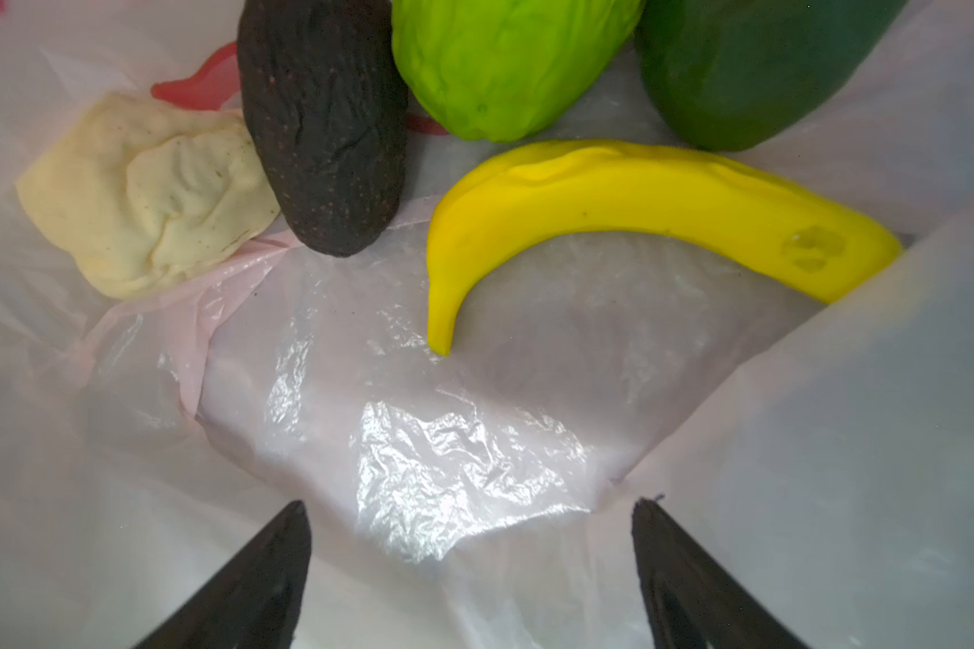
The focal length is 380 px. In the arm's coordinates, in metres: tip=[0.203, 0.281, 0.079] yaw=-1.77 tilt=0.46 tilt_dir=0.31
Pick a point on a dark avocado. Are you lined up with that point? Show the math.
Dark avocado: at (322, 107)
Where the gripper would land: (505, 421)
Gap right in the picture: about -0.046 m
Gap up in the picture: about 0.104 m
Picture right, in the arm's axes = (cos(yaw), sin(yaw)) = (cos(-1.77), sin(-1.77)) = (-0.198, -0.980)
Picture up, in the arm's axes = (-sin(yaw), cos(yaw)) = (0.980, -0.198)
Move = gap right * picture right + gap up * picture up = -0.046 * (-0.198, -0.980) + 0.104 * (0.980, -0.198) = (0.111, 0.024) m
Target = tip + move = (0.203, 0.281) + (0.111, 0.024) = (0.314, 0.305) m
Length of the move = sqrt(0.111^2 + 0.024^2) = 0.114 m
Lined up (within 0.02 m)? 0.114 >= 0.02, so no
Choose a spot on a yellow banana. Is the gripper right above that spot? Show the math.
Yellow banana: at (617, 208)
Where the gripper would land: (505, 421)
Gap right in the picture: about 0.039 m
Gap up in the picture: about 0.076 m
Picture right, in the arm's axes = (cos(yaw), sin(yaw)) = (cos(-1.77), sin(-1.77)) = (-0.198, -0.980)
Picture up, in the arm's axes = (-sin(yaw), cos(yaw)) = (0.980, -0.198)
Move = gap right * picture right + gap up * picture up = 0.039 * (-0.198, -0.980) + 0.076 * (0.980, -0.198) = (0.067, -0.053) m
Target = tip + move = (0.203, 0.281) + (0.067, -0.053) = (0.270, 0.228) m
Length of the move = sqrt(0.067^2 + (-0.053)^2) = 0.085 m
Lined up (within 0.02 m)? 0.085 >= 0.02, so no
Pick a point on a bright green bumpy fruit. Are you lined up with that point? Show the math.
Bright green bumpy fruit: at (505, 49)
Where the gripper would land: (505, 421)
Gap right in the picture: about 0.007 m
Gap up in the picture: about 0.110 m
Picture right, in the arm's axes = (cos(yaw), sin(yaw)) = (cos(-1.77), sin(-1.77)) = (-0.198, -0.980)
Picture up, in the arm's axes = (-sin(yaw), cos(yaw)) = (0.980, -0.198)
Move = gap right * picture right + gap up * picture up = 0.007 * (-0.198, -0.980) + 0.110 * (0.980, -0.198) = (0.106, -0.029) m
Target = tip + move = (0.203, 0.281) + (0.106, -0.029) = (0.309, 0.252) m
Length of the move = sqrt(0.106^2 + (-0.029)^2) = 0.110 m
Lined up (within 0.02 m)? 0.110 >= 0.02, so no
